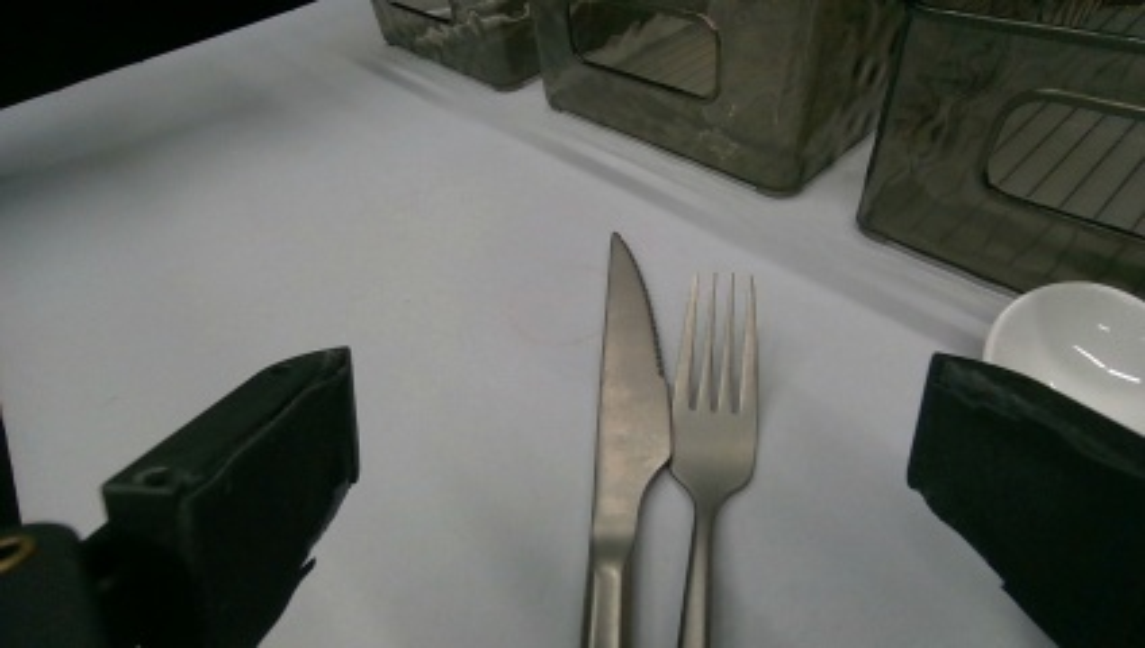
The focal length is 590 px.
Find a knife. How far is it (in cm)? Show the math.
Location: (633, 425)
Endpoints: (598, 441), (669, 446)
Apparent size = √((669 - 598)² + (446 - 441)²) = 71 px
Real size ≈ 1.9 cm
Distance = focal length × real size / apparent size = 590 × 1.9 / 71 = 15.8 cm
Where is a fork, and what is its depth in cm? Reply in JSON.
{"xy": [714, 425], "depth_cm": 16.2}
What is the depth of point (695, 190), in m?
0.237
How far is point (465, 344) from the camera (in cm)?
19.9
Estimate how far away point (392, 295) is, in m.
0.222
